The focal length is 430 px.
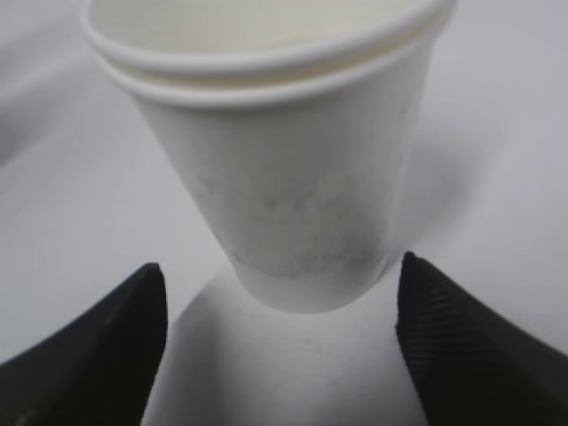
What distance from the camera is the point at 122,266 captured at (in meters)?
0.161

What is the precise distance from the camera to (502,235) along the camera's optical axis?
145 millimetres

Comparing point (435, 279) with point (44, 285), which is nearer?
point (435, 279)

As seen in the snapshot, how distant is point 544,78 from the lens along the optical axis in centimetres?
20.2

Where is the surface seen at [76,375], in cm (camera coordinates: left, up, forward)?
(3.4, -2.9, 7.1)

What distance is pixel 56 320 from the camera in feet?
0.485

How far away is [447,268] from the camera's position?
139 millimetres

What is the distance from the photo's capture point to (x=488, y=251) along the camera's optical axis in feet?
0.464

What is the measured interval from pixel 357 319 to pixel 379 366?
0.050ft

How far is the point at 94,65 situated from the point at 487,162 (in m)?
0.244

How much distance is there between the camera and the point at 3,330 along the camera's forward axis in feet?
0.486

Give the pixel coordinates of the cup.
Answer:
(275, 169)

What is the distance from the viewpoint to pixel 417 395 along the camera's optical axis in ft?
0.373

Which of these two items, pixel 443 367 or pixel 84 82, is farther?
pixel 84 82

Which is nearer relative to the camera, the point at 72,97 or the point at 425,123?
the point at 425,123

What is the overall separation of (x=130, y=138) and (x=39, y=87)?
103 mm

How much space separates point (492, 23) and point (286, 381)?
22.3cm

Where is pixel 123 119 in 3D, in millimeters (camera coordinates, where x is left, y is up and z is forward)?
(86, 41, 233)
